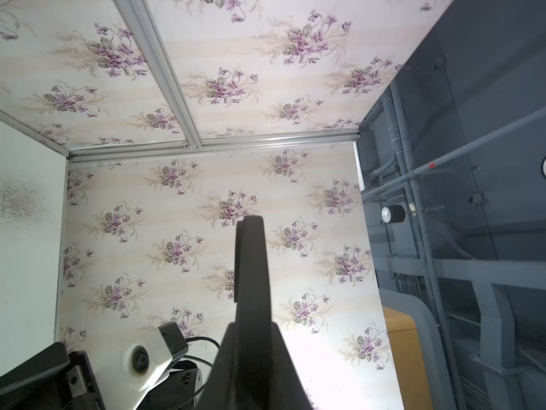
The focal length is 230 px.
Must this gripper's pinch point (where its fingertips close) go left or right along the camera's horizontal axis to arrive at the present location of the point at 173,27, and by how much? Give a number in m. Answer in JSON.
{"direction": "left", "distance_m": 0.176}

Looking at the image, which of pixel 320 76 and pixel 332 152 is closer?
pixel 320 76

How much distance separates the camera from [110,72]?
46.4 cm

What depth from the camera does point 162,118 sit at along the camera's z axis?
0.630 m

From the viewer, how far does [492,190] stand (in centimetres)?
240.7

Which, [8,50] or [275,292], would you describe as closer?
[8,50]

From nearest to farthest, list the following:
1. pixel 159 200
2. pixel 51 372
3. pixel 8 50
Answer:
1. pixel 51 372
2. pixel 8 50
3. pixel 159 200

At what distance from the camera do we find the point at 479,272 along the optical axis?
1941mm

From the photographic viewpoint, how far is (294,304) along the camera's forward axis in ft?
2.441

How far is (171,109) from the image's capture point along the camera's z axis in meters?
0.549

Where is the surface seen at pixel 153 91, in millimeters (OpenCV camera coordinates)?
(-292, -259, 532)

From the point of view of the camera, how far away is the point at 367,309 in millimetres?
774

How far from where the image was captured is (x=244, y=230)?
89 millimetres

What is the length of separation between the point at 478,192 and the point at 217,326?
292.8cm

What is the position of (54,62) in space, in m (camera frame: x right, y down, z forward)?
(-0.431, -0.263, 0.412)

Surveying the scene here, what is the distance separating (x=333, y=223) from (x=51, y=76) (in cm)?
82.3

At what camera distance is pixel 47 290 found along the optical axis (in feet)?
1.772

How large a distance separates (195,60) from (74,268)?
0.677 meters

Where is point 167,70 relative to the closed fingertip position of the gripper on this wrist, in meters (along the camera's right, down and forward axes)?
(-0.197, -0.293, 0.331)

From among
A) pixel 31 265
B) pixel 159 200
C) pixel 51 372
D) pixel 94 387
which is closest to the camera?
pixel 51 372

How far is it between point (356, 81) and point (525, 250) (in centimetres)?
259.3

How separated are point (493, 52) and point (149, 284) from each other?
3.275m

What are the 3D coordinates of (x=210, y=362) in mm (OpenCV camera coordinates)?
(-192, 441, 679)

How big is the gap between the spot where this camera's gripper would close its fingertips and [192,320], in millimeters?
702

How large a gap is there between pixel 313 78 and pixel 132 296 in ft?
2.557

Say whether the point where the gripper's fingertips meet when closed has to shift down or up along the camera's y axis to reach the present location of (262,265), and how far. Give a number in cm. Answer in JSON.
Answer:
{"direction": "up", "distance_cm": 3.0}

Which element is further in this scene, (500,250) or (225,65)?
(500,250)
